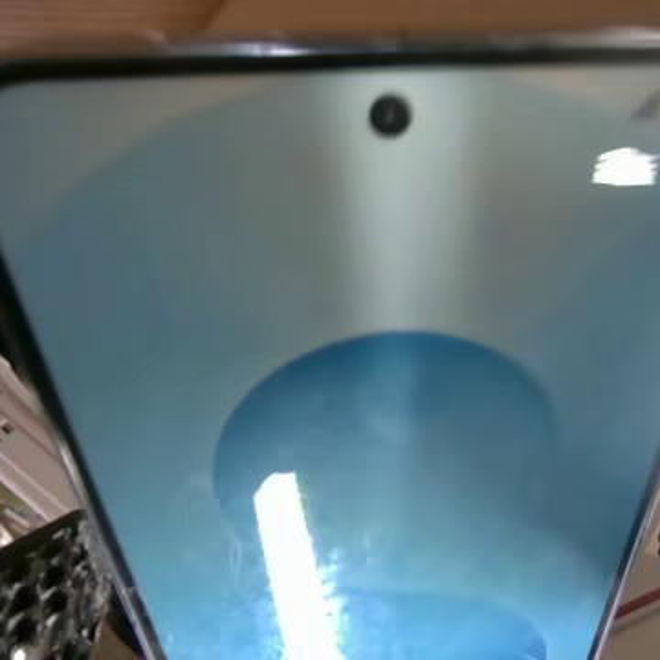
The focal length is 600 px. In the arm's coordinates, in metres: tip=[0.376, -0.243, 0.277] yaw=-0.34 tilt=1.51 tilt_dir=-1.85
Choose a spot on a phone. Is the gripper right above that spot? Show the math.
Phone: at (362, 257)
Spot straight below the gripper: (382, 535)
Gap right in the picture ≈ 0.031 m (measured in the arm's xy plane; from this camera angle, the point appears left of the landing spot)
Gap up in the picture ≈ 0.006 m
Picture right, in the arm's axes = (cos(yaw), sin(yaw)) = (cos(-0.34), sin(-0.34)) = (0.943, -0.333)
Picture up, in the arm's axes = (-sin(yaw), cos(yaw)) = (0.333, 0.943)
Move = gap right · picture right + gap up · picture up = 0.031 · (0.943, -0.333) + 0.006 · (0.333, 0.943) = (0.031, -0.005) m
Goal = tip + move = (0.376, -0.243) + (0.031, -0.005) = (0.407, -0.248) m
Length of the move = √(0.031² + (-0.005)²) = 0.031 m
Lined up (within 0.02 m)? 0.031 ≥ 0.02, so no
